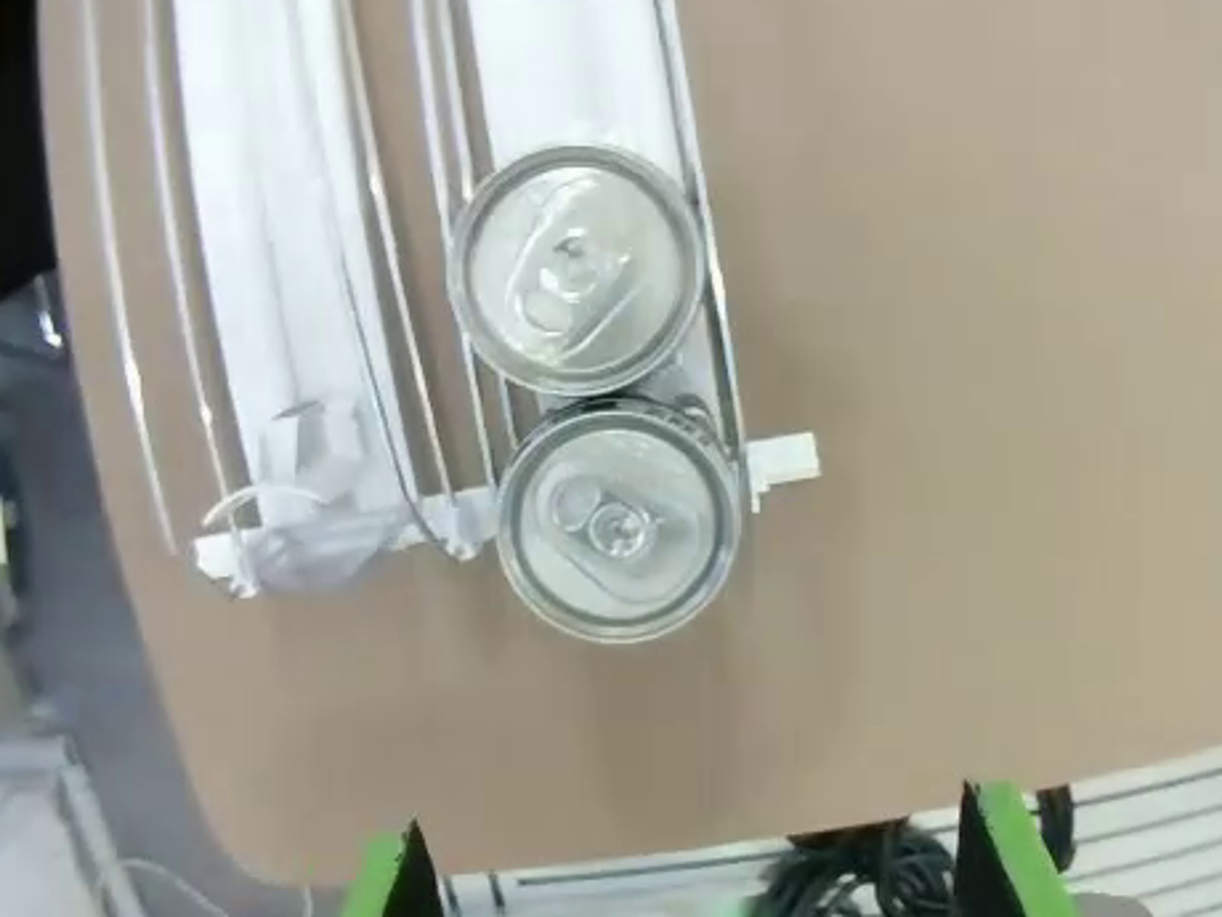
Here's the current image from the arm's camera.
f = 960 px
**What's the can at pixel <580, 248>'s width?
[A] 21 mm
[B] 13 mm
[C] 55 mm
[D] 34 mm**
C

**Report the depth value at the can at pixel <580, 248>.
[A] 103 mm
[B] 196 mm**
B

